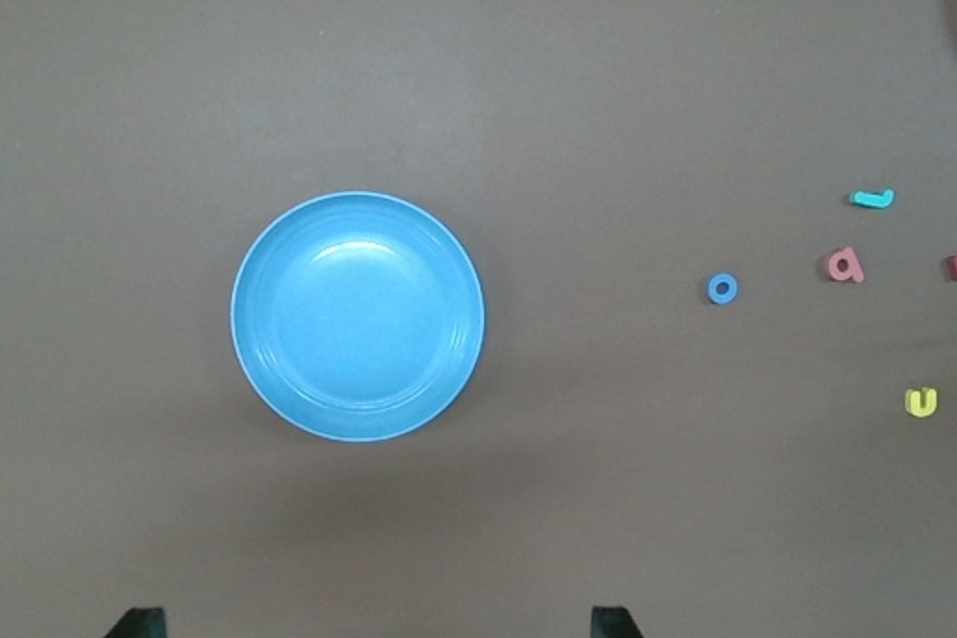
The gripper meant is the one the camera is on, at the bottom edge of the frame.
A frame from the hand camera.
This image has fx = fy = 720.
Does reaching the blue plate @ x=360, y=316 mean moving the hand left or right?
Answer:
Left.
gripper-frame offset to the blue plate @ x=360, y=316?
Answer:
Left 4.3 cm; up 5.4 cm; forward 41.8 cm.
